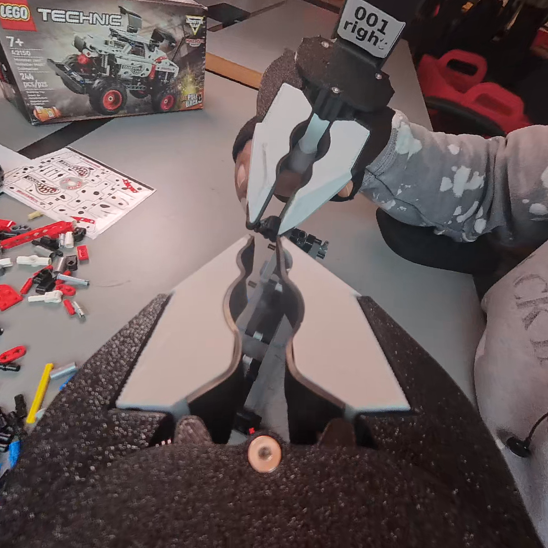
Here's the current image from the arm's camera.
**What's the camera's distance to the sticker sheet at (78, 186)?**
I'd say 329 millimeters.

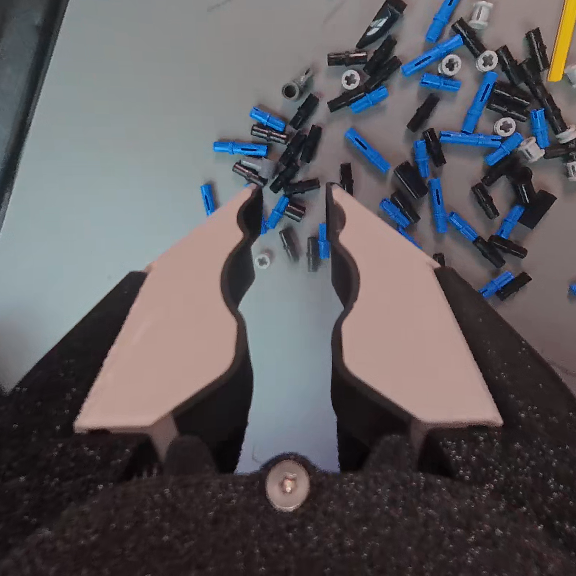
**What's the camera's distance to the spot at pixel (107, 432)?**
I'd say 67 millimeters.

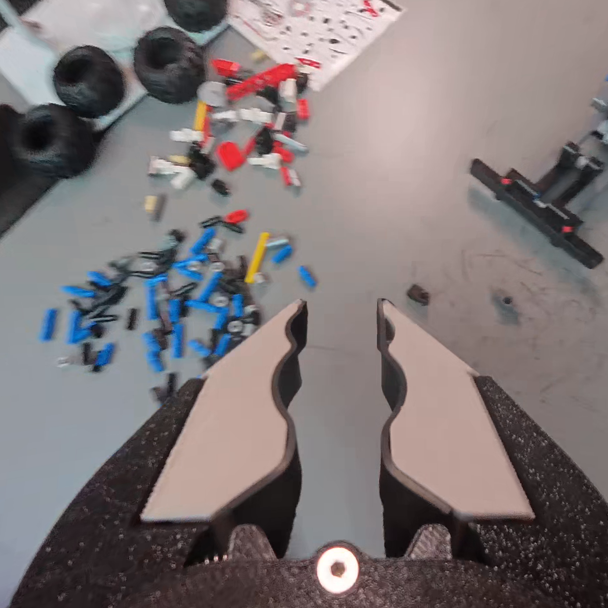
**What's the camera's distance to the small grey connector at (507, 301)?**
I'd say 211 millimeters.

